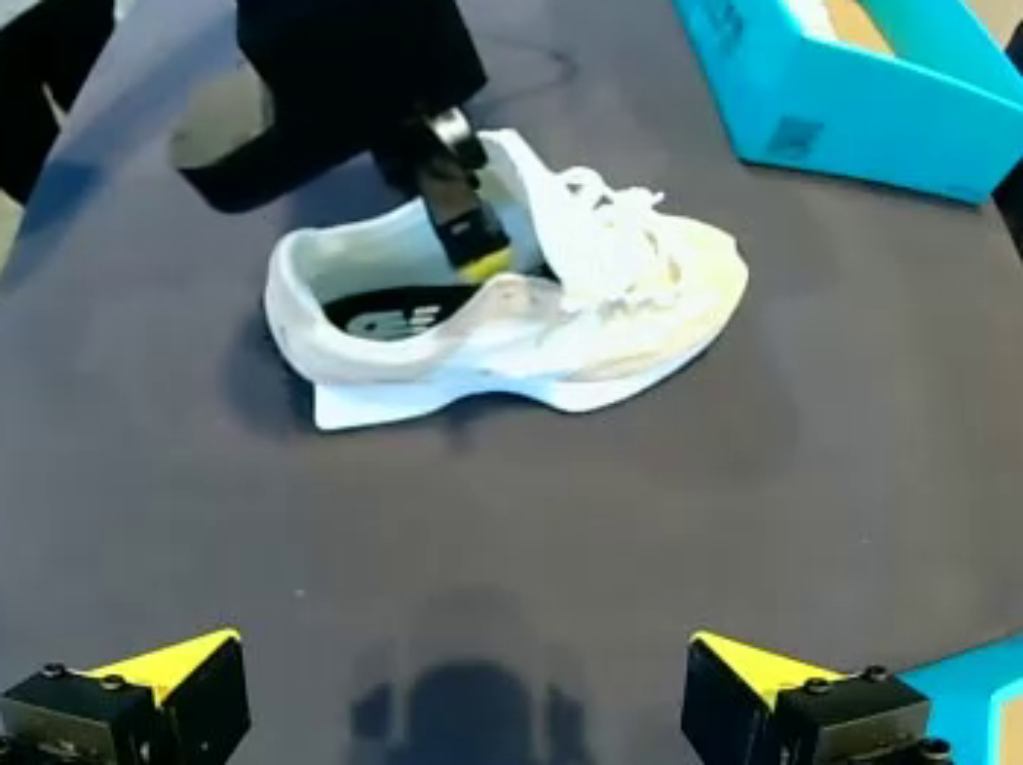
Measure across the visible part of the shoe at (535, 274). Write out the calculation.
Real span ≈ 20.8 cm
Edges: (316, 384), (659, 213)
Span in pixels = √((659 − 316)² + (384 − 213)²) = 383 px
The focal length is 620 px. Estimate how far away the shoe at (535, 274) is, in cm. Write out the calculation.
Distance from the camera = focal length × real span / span in pixels = 620 × 20.8 / 383 = 33.7 cm
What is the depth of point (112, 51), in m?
0.53
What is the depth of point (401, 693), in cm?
32.0
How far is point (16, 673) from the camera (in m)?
0.32
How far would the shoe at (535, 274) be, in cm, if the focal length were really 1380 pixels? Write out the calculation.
Distance from the camera = focal length × real span / span in pixels = 1380 × 20.8 / 383 = 74.9 cm
